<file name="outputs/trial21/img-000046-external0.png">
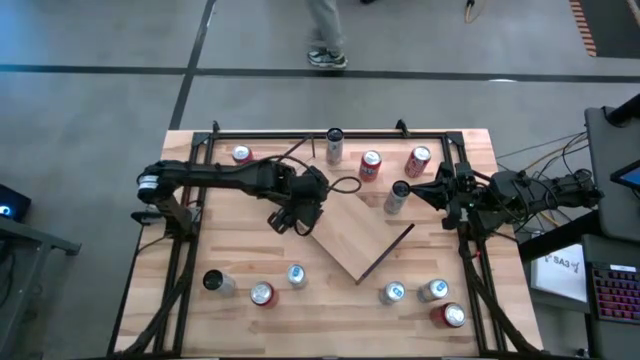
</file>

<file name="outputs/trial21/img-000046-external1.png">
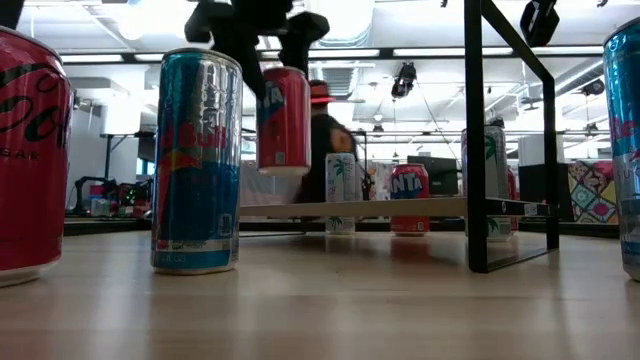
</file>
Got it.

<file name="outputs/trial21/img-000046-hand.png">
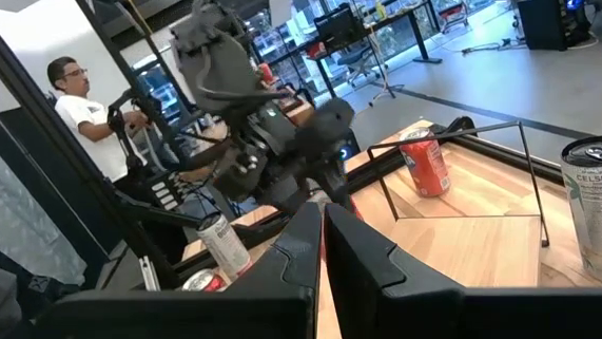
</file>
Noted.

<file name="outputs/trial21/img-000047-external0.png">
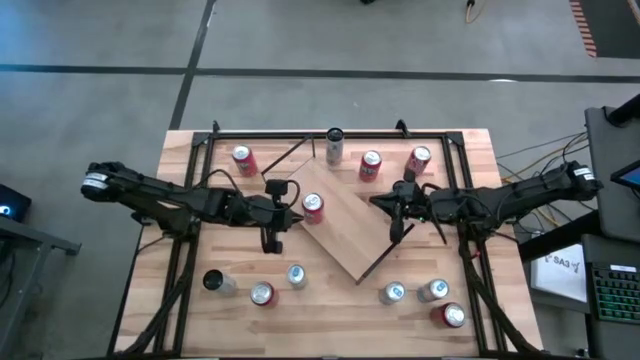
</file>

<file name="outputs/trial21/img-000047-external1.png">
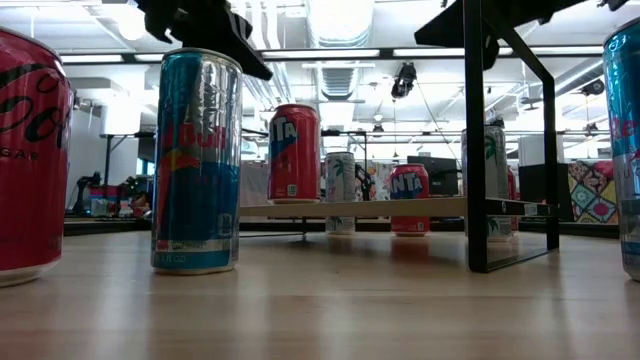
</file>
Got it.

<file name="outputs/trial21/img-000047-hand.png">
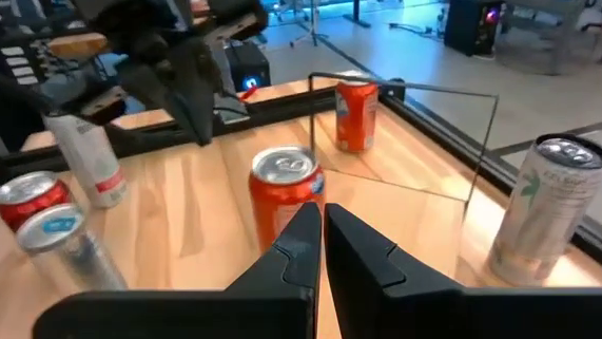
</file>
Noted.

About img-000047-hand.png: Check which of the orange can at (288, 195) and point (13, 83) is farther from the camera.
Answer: Point (13, 83)
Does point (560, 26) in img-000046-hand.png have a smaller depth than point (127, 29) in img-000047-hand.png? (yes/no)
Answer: No
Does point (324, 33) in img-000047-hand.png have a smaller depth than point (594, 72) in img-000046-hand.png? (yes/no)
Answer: No
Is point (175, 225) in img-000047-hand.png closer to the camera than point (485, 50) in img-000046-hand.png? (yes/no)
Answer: Yes
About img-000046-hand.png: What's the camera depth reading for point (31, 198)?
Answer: Roughly 2.38 metres
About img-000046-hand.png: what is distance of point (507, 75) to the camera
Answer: Roughly 2.67 metres
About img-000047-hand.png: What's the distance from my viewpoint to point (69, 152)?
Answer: Roughly 0.45 metres
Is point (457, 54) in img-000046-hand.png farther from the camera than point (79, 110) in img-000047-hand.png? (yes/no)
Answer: Yes
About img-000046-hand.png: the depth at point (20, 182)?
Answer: Roughly 2.35 metres
